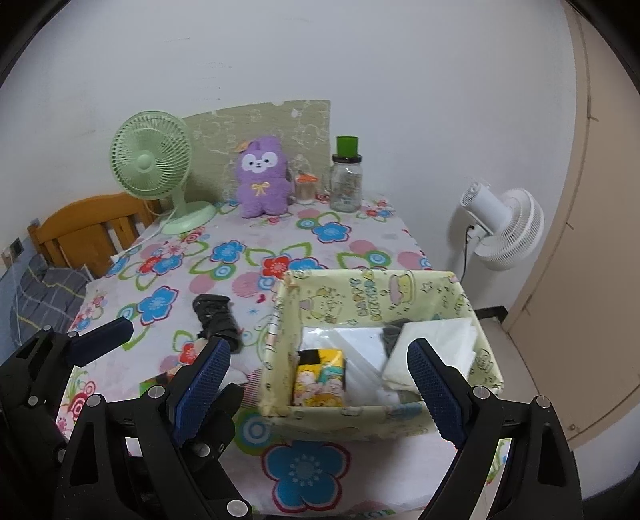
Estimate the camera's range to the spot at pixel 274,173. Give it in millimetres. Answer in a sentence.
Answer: The camera is separated from the spot at pixel 274,173 by 562 mm.
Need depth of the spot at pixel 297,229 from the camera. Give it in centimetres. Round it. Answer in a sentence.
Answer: Relative to the camera, the spot at pixel 297,229 sits at a depth of 54 cm.
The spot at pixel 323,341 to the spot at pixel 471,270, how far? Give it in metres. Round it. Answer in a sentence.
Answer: As the crow flies, the spot at pixel 323,341 to the spot at pixel 471,270 is 0.94 m.
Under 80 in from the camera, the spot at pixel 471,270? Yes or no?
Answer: yes
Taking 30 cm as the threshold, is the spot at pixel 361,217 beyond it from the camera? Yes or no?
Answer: yes
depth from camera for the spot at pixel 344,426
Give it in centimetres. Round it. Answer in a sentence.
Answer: The spot at pixel 344,426 appears at a camera distance of 14 cm.
